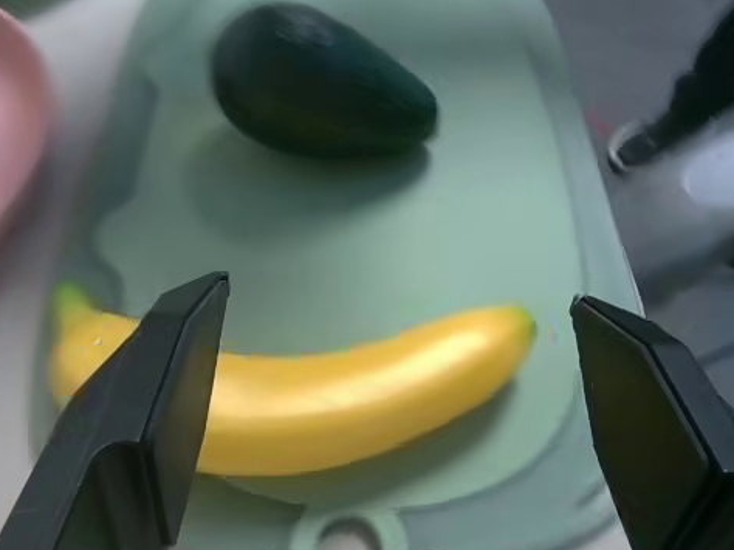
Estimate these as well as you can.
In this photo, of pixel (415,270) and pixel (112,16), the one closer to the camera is pixel (415,270).
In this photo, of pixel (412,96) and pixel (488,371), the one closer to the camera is pixel (488,371).
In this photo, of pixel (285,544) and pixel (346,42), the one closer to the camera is pixel (285,544).
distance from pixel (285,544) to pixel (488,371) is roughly 7.8 centimeters
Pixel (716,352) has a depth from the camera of 106.3 centimeters.
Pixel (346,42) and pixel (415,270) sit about 8.7 centimeters from each other.
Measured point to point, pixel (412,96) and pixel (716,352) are 103.5 centimeters apart.
